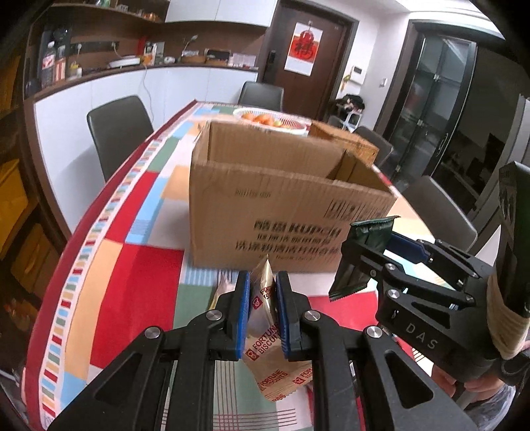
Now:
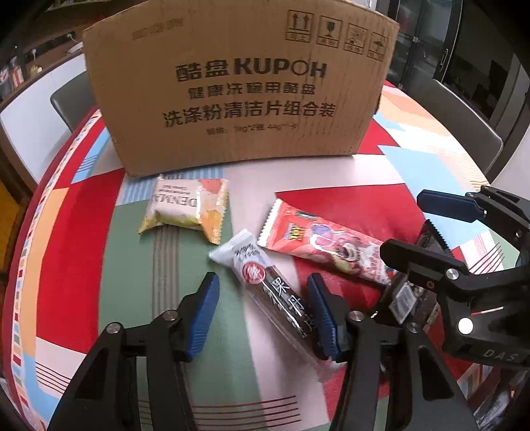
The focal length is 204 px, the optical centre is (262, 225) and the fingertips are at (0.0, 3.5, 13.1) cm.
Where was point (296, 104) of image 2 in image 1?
[316, 248]
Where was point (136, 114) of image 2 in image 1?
[219, 236]
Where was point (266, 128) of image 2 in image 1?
[294, 258]
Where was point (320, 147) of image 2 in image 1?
[323, 268]
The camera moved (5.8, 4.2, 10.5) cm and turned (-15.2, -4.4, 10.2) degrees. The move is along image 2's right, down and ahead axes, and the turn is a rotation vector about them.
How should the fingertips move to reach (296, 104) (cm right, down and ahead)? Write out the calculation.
Match in image 1: (316, 248)
Lens distortion: too large to triangulate
Depth by eye ~ 13.4 cm
Right of the camera ~ 2.6 cm
Down from the camera ~ -9.2 cm
From the fingertips = (right, down, depth) - fingertips = (2.6, -9.2, 13.4) - (0.0, 3.5, 13.1) = (2.6, -12.7, 0.3) cm
Between the fingers? no
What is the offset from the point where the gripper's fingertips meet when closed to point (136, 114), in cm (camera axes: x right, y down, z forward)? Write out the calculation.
Match in image 1: (219, 236)
Lens distortion: too large to triangulate
Depth by eye ~ 11.2 cm
Right of the camera ~ -9.2 cm
Down from the camera ~ -8.1 cm
From the fingertips = (right, down, depth) - fingertips = (-9.2, -8.1, 11.2) - (0.0, 3.5, 13.1) = (-9.2, -11.6, -1.9) cm
Between the fingers? no
